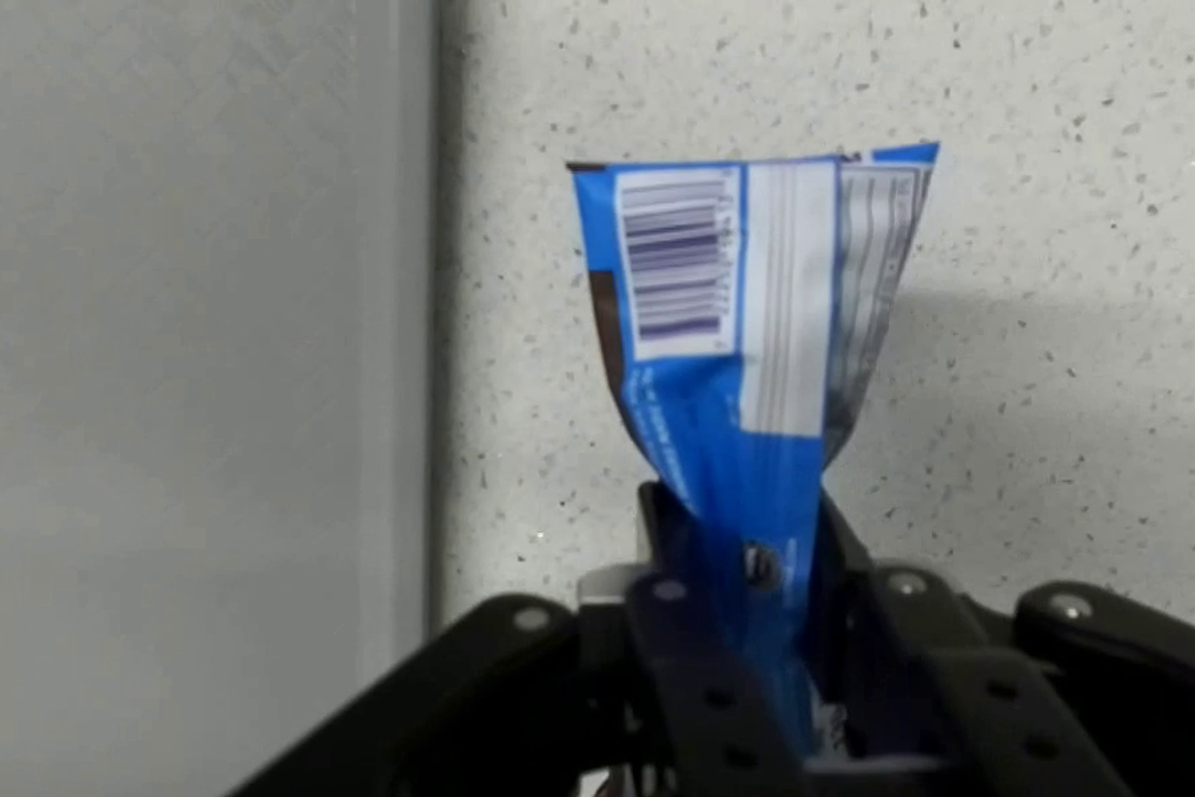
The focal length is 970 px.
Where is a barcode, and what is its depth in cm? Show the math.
Pixel: (674, 200)
Edge pixels: (676, 170), (676, 355)
Span in the image = 355 − 170 = 185 px
Physical span ≈ 2.6 cm
Distance = focal length × physical span ÷ span in the image = 970 × 2.6 ÷ 185 = 13.6 cm
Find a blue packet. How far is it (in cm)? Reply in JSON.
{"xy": [745, 254], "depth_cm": 13.7}
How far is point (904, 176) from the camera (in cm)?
13.6
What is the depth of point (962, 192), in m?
0.25
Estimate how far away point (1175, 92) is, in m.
0.25
